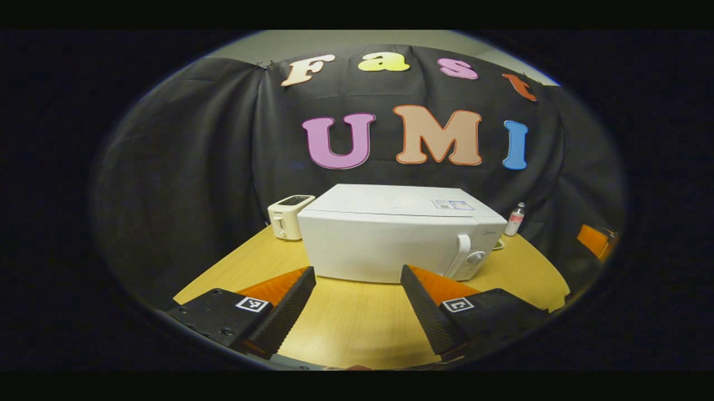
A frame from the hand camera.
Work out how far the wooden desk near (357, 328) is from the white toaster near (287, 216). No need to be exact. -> 44 cm
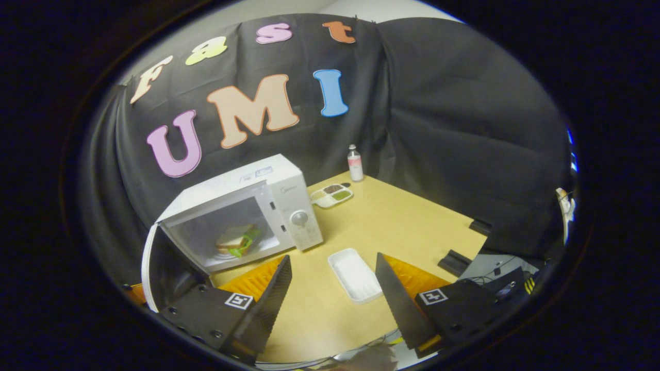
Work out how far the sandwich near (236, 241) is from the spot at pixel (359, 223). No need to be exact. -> 38 cm
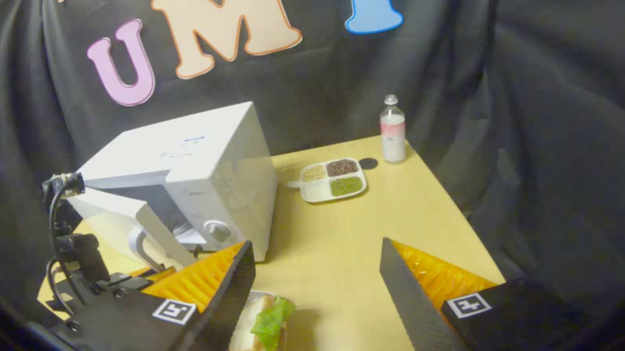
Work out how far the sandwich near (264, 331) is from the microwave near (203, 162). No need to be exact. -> 27 cm
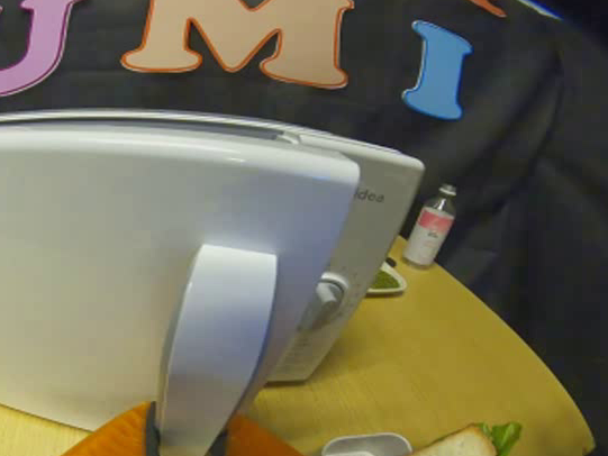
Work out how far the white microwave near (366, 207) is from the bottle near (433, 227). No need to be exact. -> 43 cm
